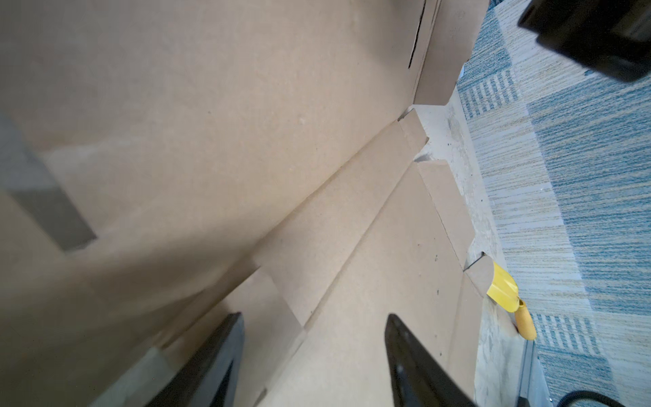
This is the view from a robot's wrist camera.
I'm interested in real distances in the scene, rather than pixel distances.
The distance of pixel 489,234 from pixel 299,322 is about 48.8 centimeters.
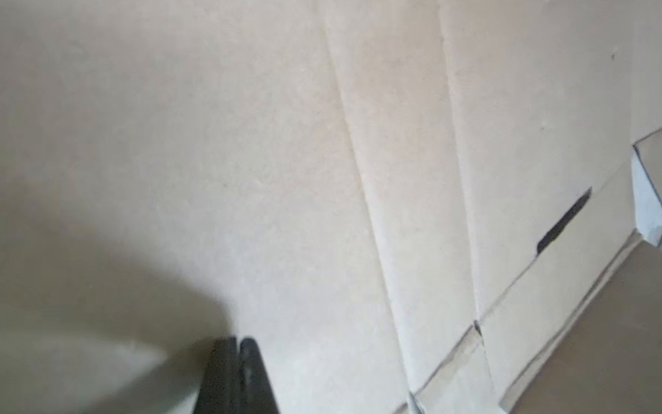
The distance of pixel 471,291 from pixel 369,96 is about 10.8 centimeters.
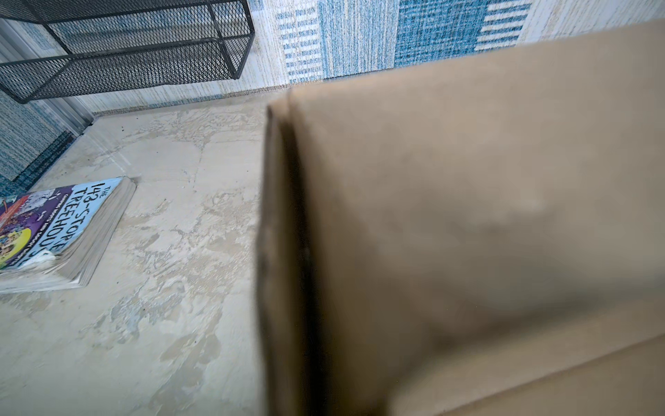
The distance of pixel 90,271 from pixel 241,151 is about 20.4 centimeters.
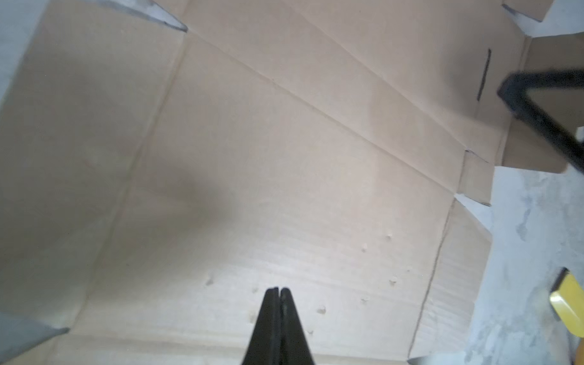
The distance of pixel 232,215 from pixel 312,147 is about 7.3 centimeters.
